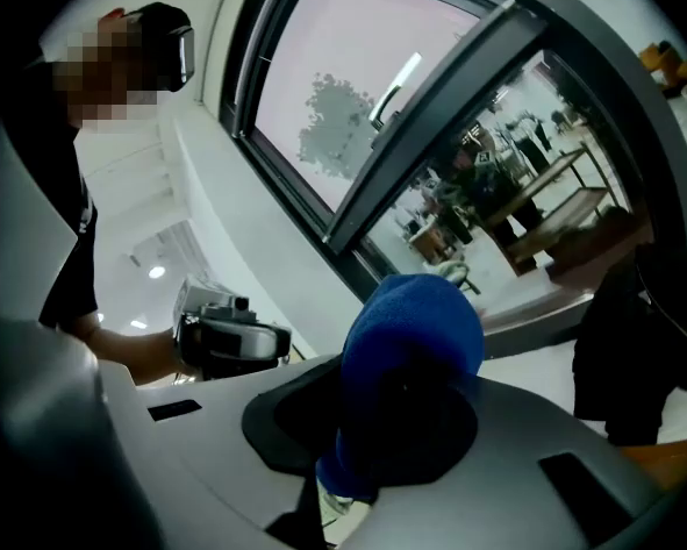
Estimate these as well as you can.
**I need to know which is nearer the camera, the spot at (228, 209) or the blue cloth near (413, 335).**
blue cloth near (413, 335)

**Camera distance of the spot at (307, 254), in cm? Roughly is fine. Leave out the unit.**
65

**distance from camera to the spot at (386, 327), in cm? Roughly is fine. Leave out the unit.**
8

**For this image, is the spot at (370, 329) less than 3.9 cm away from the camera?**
no

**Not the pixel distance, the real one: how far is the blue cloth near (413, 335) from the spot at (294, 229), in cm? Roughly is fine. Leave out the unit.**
67

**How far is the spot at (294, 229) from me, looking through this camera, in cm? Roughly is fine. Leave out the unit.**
67

